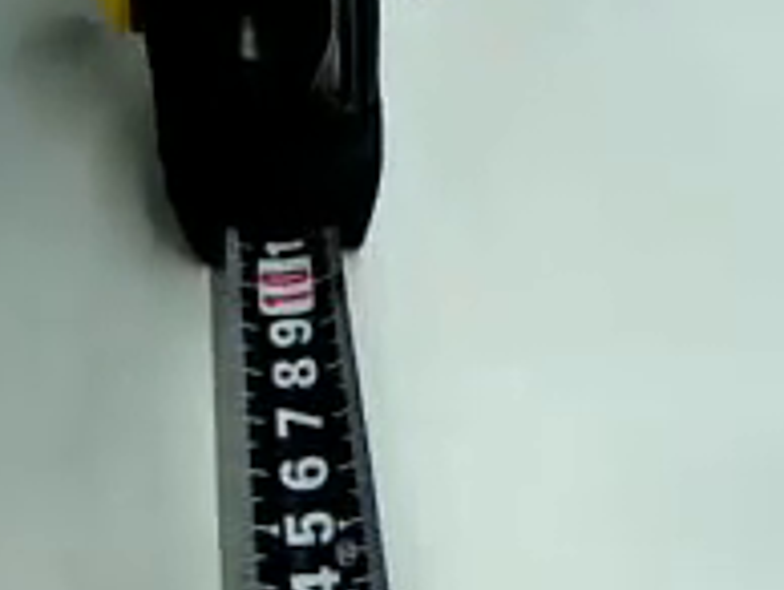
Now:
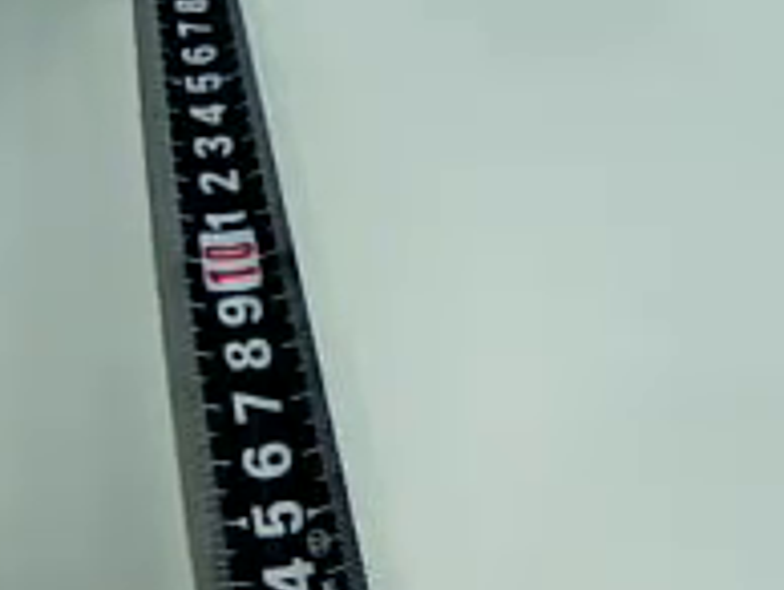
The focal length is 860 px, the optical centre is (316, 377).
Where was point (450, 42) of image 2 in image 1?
[638, 508]
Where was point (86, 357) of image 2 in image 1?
out of view
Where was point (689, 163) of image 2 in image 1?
out of view
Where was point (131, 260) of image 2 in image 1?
out of view
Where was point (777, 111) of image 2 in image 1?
out of view
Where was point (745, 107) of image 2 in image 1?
out of view
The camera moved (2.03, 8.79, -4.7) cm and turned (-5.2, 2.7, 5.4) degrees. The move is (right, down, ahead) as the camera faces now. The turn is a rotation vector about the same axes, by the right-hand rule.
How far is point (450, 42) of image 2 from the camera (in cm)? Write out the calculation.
Same point in image 1: (638, 508)
Lens distortion: too large to triangulate
Estimated depth: about 19.9 cm
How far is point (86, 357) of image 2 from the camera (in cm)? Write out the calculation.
Same point in image 1: out of view, so can't triangulate
Estimated depth: about 16.3 cm
